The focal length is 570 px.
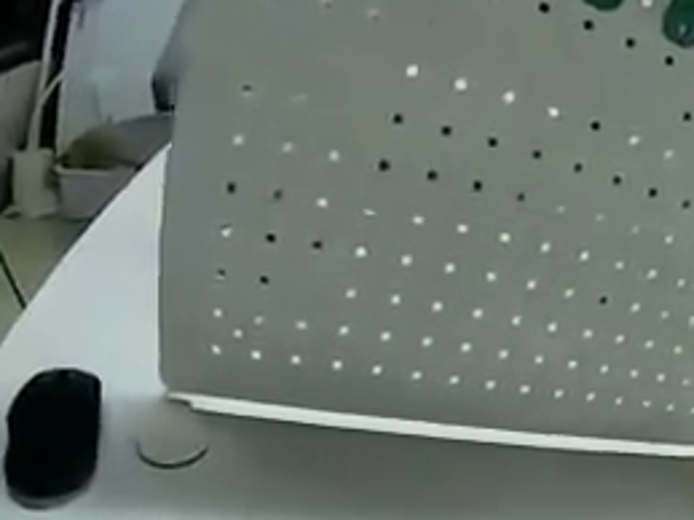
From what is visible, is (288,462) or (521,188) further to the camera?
(288,462)

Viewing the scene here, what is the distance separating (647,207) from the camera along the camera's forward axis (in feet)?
0.992

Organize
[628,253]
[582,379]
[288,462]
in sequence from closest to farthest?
[628,253] → [288,462] → [582,379]

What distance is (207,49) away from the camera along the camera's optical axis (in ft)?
0.885

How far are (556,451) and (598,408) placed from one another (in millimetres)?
46

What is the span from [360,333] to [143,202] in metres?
0.427

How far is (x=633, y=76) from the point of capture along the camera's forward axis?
269 millimetres

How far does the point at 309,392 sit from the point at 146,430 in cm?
11.2

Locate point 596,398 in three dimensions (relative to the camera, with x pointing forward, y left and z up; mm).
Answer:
(368, -177, -97)

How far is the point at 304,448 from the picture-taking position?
0.351 metres

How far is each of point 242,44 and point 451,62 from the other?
10.4 cm

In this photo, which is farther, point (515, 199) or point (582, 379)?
point (582, 379)

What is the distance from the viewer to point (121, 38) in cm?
231.5

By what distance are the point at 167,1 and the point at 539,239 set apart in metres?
2.480

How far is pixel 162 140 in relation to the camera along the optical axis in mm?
1865

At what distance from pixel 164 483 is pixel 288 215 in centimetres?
16.7

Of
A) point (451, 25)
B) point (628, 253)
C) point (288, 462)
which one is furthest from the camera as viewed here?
point (288, 462)

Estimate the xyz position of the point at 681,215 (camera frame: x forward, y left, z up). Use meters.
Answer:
(0.304, -0.200, 0.035)

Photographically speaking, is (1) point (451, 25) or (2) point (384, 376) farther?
(2) point (384, 376)

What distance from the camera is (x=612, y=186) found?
0.298 m

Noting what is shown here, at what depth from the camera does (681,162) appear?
0.947 feet

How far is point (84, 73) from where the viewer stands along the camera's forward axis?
7.692 ft

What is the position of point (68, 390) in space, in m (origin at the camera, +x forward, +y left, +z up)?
(0.342, 0.192, -0.072)
